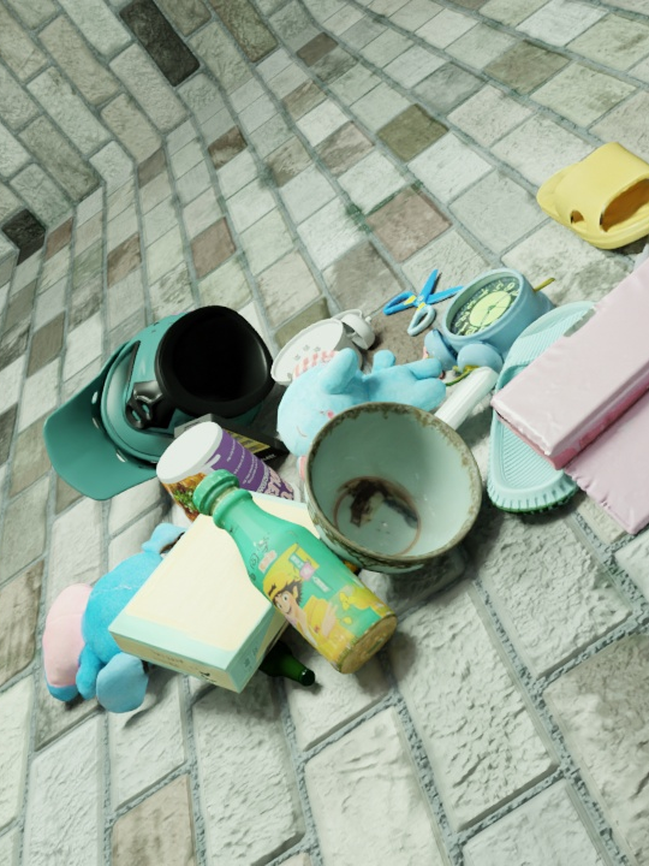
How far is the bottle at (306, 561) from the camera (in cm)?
94.9
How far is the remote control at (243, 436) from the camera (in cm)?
124.7
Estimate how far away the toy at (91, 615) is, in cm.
114.9
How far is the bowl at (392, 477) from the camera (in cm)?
98.9
